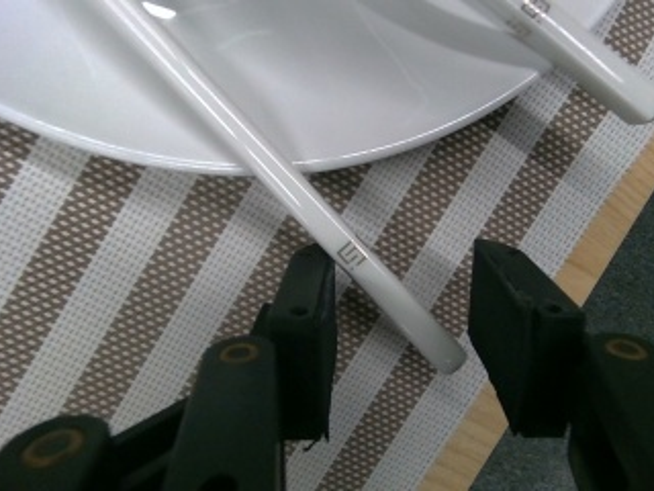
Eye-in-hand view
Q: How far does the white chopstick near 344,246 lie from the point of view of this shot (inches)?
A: Looks like 3.2 inches.
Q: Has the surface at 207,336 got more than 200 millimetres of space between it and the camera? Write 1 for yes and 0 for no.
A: 0
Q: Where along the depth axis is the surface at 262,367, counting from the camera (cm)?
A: Around 6.3 centimetres.
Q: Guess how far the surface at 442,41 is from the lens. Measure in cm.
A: Its depth is about 9.6 centimetres.
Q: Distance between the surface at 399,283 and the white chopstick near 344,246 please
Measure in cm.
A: About 1.2 centimetres apart.
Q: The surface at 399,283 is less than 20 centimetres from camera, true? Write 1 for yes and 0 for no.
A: 1
